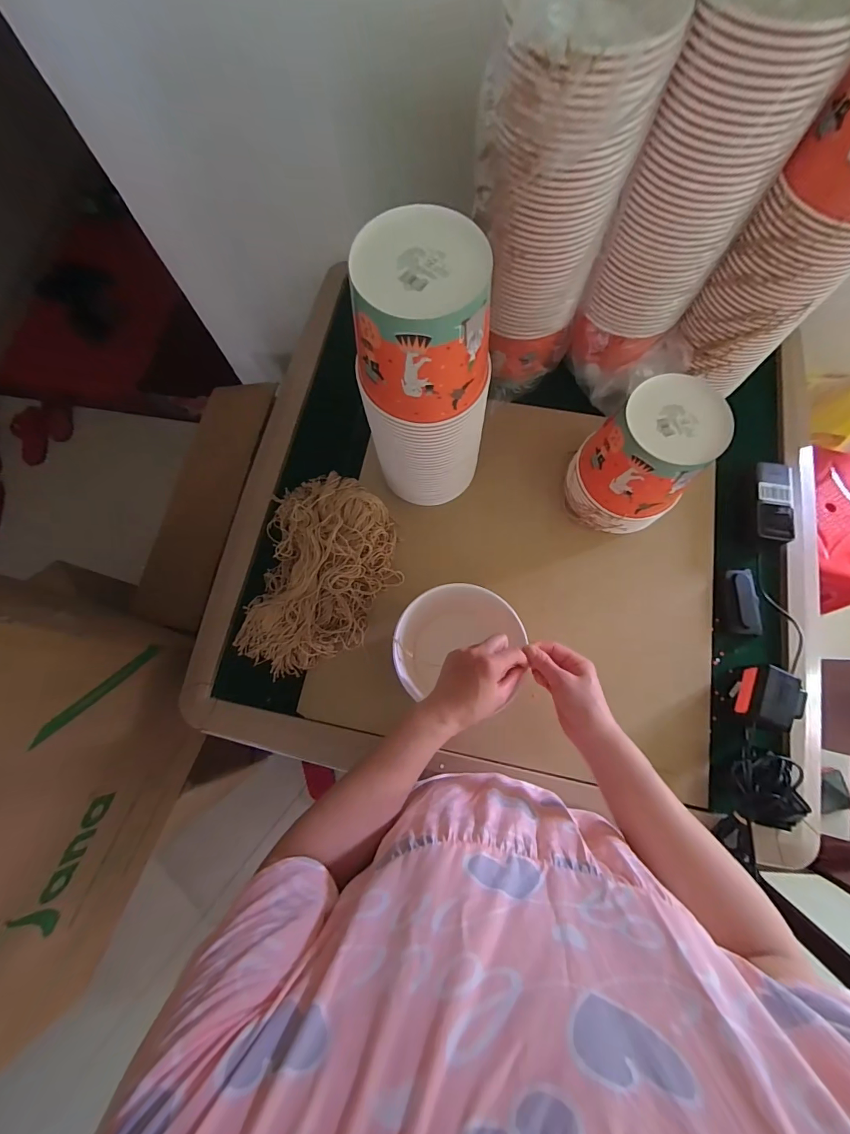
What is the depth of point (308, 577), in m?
0.599
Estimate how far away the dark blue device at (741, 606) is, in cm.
62.5
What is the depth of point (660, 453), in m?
0.522
